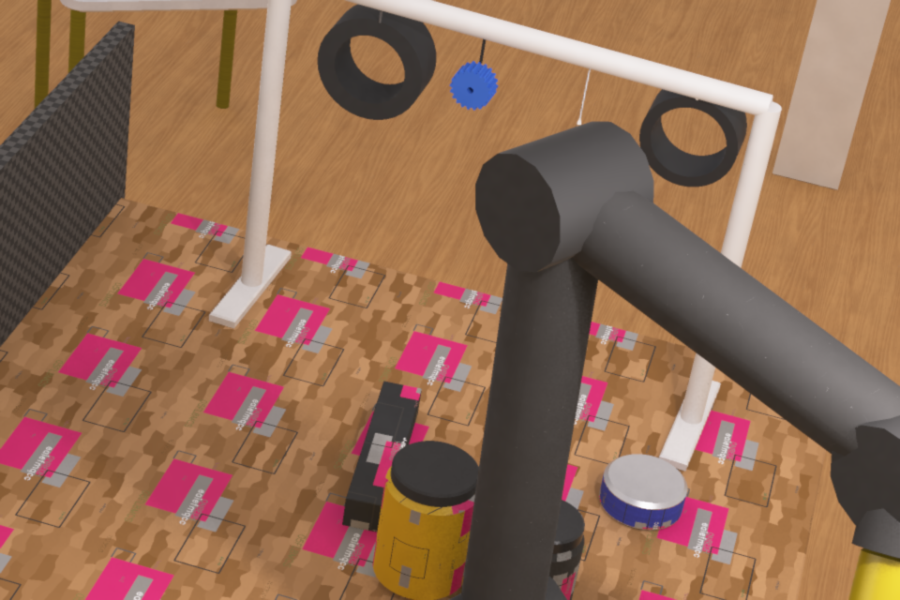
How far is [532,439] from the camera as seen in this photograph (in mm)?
1640

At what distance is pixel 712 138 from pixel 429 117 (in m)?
0.63

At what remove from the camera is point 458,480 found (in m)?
1.92

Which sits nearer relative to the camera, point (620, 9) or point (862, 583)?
point (862, 583)

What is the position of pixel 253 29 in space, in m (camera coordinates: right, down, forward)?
(-0.442, -0.609, 4.754)

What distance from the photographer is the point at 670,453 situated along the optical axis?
7.175 ft

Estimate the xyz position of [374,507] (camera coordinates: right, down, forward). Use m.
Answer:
(-0.072, 0.199, 2.022)

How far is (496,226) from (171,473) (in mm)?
639

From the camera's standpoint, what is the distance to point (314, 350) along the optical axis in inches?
89.45

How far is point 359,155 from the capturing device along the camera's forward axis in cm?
435.8

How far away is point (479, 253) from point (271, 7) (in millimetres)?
1989

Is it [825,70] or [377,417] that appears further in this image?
[825,70]

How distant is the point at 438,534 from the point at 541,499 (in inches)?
10.23

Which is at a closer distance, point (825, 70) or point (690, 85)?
point (690, 85)

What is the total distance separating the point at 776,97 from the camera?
483.1cm

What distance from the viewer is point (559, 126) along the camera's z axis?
4577 millimetres

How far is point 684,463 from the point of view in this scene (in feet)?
7.15
